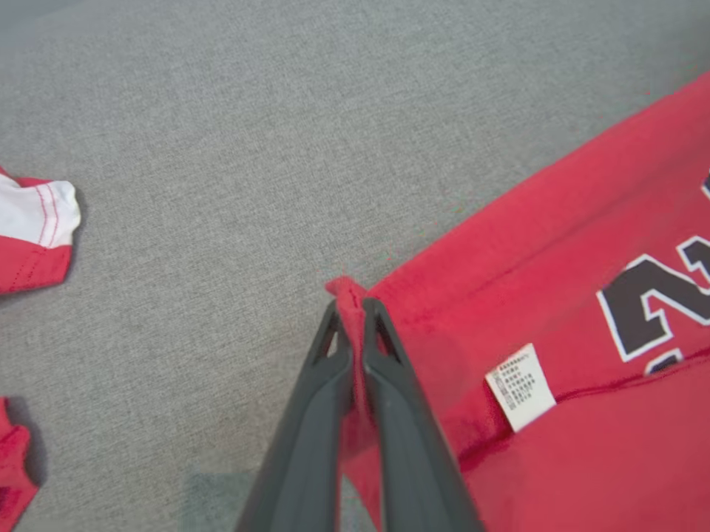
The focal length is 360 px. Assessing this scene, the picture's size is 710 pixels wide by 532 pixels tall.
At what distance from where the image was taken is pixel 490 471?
0.14 meters

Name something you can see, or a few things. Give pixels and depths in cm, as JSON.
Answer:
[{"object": "white care label", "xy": [521, 386], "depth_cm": 15.7}]

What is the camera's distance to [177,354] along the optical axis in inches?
6.64

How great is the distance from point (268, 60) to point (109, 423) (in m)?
0.21

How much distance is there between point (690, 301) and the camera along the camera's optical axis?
16.8cm

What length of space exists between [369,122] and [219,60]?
0.10 m

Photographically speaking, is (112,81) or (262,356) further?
(112,81)

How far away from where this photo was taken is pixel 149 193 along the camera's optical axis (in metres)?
0.19

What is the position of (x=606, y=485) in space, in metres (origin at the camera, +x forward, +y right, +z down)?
(0.145, 0.108, 0.094)

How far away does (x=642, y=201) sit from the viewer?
180mm

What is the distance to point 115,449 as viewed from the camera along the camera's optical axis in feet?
0.52

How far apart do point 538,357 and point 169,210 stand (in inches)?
7.63

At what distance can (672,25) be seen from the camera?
216 mm

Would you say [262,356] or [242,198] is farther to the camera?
[242,198]

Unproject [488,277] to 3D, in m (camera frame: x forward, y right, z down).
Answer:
(0.168, 0.063, 0.005)

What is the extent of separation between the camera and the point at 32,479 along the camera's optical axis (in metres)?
0.16

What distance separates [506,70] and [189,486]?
26.8 cm
